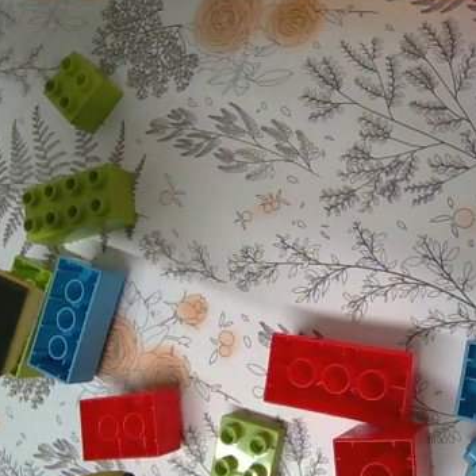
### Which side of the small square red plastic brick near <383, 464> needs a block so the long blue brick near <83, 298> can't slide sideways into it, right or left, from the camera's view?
Left

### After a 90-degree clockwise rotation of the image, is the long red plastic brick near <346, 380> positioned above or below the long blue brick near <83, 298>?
Below

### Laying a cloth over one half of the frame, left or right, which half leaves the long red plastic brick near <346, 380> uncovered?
Left

